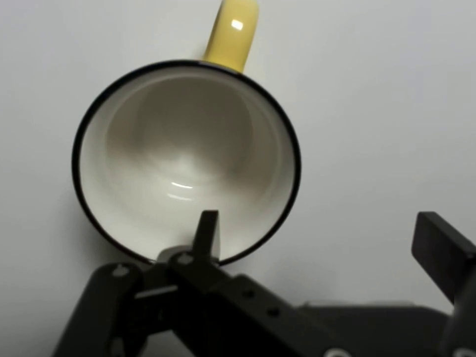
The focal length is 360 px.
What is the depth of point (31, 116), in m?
0.218
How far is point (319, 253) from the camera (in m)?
0.282
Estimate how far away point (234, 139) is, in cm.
23.0
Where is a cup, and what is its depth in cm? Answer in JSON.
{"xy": [186, 148], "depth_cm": 23.4}
